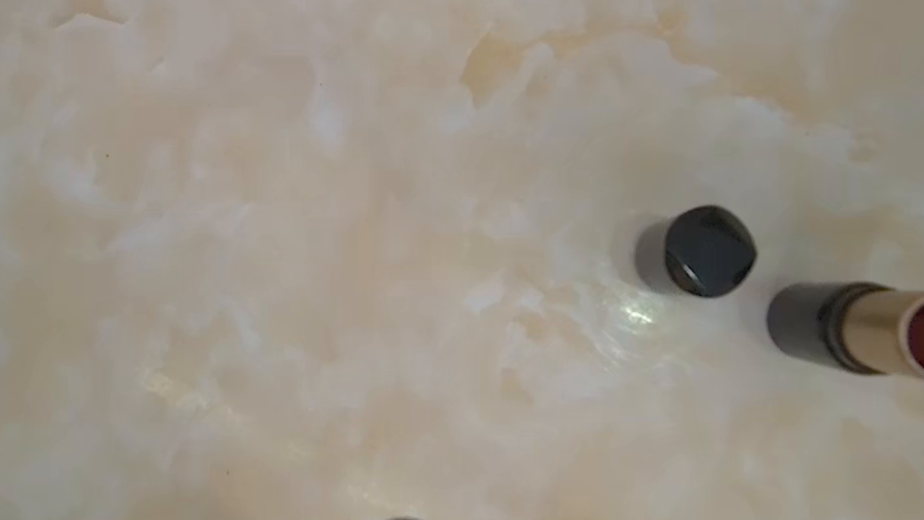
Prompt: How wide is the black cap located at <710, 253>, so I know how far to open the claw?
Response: Something like 2.1 cm.

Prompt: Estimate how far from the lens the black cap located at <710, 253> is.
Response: About 15.6 cm.

